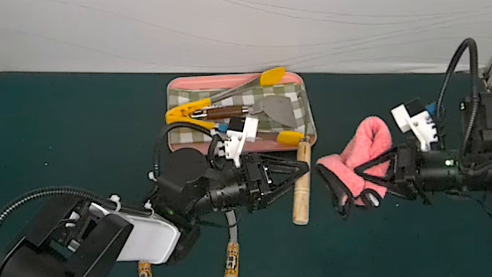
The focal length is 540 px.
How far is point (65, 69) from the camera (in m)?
1.23
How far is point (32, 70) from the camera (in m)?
1.23
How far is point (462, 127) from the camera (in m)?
0.72
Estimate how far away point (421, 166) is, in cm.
73.9
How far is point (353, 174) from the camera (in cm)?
79.1
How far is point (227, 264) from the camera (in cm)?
92.4
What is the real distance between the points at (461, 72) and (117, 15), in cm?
80.9
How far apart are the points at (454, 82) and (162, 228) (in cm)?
87.8
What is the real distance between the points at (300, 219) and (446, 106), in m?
0.27
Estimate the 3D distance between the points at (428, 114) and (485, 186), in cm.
16.8
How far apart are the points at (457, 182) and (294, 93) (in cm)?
53.2
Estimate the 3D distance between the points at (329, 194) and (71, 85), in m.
0.67
